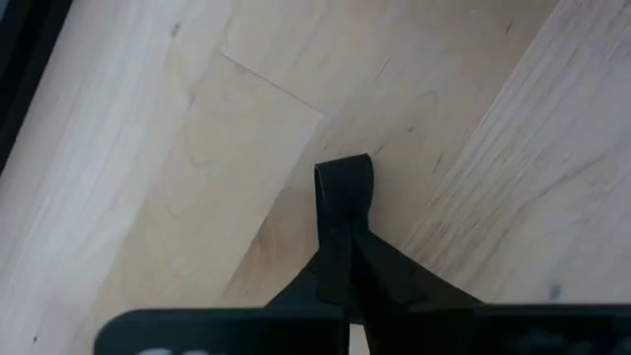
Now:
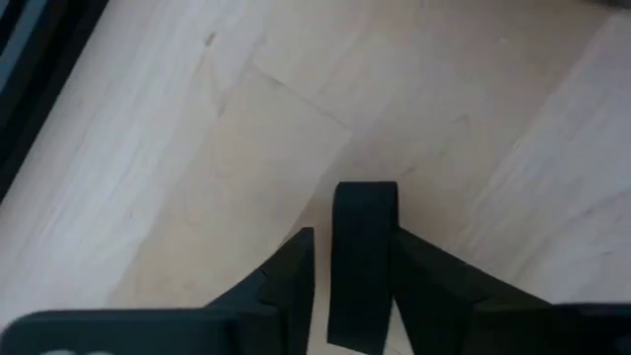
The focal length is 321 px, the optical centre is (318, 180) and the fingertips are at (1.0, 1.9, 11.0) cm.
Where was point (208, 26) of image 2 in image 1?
[173, 17]
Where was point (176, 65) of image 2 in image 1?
[145, 58]
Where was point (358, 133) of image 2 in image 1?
[328, 115]
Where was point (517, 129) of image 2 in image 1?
[485, 101]
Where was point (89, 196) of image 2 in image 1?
[72, 191]
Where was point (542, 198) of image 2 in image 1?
[515, 169]
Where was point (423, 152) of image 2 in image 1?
[393, 128]
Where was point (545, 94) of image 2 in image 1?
[511, 64]
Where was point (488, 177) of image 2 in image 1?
[459, 149]
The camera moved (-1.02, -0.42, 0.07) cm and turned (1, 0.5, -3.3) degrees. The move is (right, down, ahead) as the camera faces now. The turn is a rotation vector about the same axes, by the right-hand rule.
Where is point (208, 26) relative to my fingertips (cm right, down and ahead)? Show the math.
Same point in image 1: (173, 17)
Lens distortion: small
Without the rotation = (173, 17) rotated by (-1, -0.5, 3.3) degrees = (180, 15)
Disparity in x = 180 − 208 = -28 px
Pixels from centre = 180 − 318 = -138 px
Depth = (focal length × move right − pixels from centre × move ahead) / disparity = (321 × (-1.02) − (-138) × 0.07) / (-28) = (-327.42 − (-9.66)) / (-28) = -317.76 / (-28) = 11.3 cm
Right of the camera = (x − centre x) × depth / focal length = (208 − 318) × 11.3 / 321 = -3.9 cm
Down from the camera = (y − centre y) × depth / focal length = (26 − 180) × 11.3 / 321 = -5.4 cm
Offset = (right, down, depth) − fingertips = (-3.9, -5.4, 11.3) − (1.0, 1.9, 11.0) = (-4.9, -7.3, 0.3) cm
Between the fingers? no
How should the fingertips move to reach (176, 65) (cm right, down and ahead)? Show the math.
Same point in image 1: (145, 58)
Lens distortion: small
Without the rotation = (145, 58) rotated by (-1, -0.5, 3.3) degrees = (150, 54)
Disparity in x = 150 − 176 = -26 px
Pixels from centre = 150 − 318 = -168 px
Depth = (focal length × move right − pixels from centre × move ahead) / disparity = (321 × (-1.02) − (-168) × 0.07) / (-26) = (-327.42 − (-11.76)) / (-26) = -315.66 / (-26) = 12.1 cm
Right of the camera = (x − centre x) × depth / focal length = (176 − 318) × 12.1 / 321 = -5.4 cm
Down from the camera = (y − centre y) × depth / focal length = (65 − 180) × 12.1 / 321 = -4.3 cm
Offset = (right, down, depth) − fingertips = (-5.4, -4.3, 12.1) − (1.0, 1.9, 11.0) = (-6.4, -6.2, 1.1) cm
Between the fingers? no
